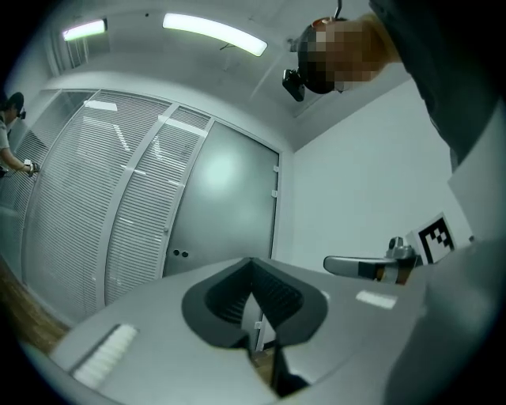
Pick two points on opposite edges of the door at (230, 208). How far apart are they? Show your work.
True size ≈ 78.9 cm
Opposite edges: (182, 196), (274, 219)
Apparent size = √((274 - 182)² + (219 - 196)²) = 95 px
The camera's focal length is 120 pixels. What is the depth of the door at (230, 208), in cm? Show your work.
Distance = focal length · true size / apparent size = 120 · 78.9 / 95 = 99.7 cm
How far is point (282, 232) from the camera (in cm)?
106.8
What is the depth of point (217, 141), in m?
1.00
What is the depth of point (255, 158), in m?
1.17
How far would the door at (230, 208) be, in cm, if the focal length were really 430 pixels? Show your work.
Distance = focal length · true size / apparent size = 430 · 78.9 / 95 = 357.1 cm
